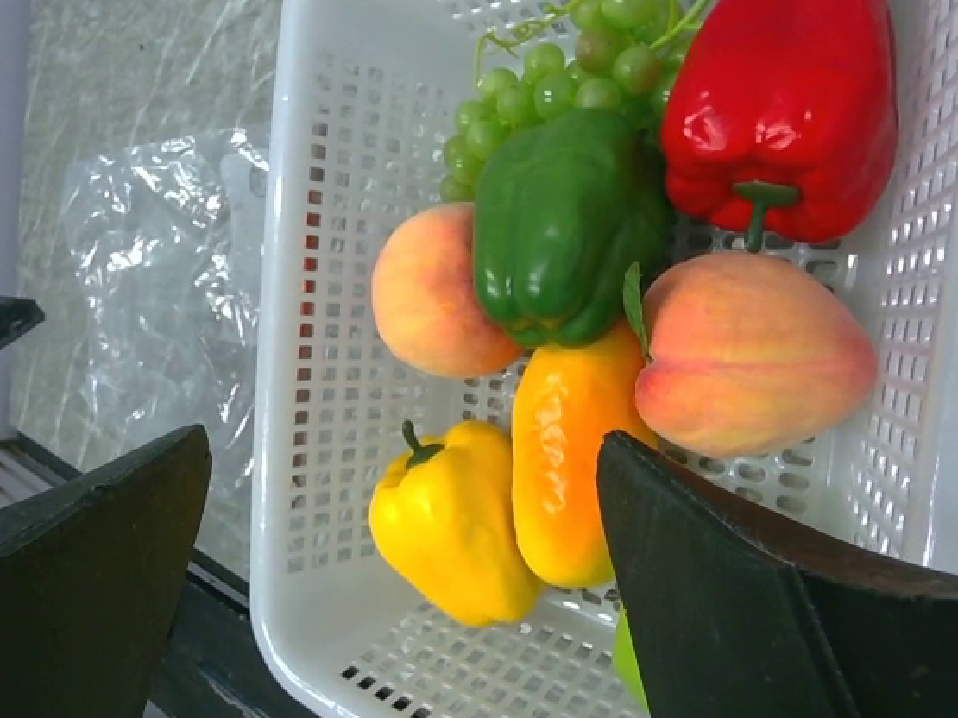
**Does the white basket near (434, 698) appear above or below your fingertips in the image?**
Below

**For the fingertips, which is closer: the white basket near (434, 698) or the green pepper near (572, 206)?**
The green pepper

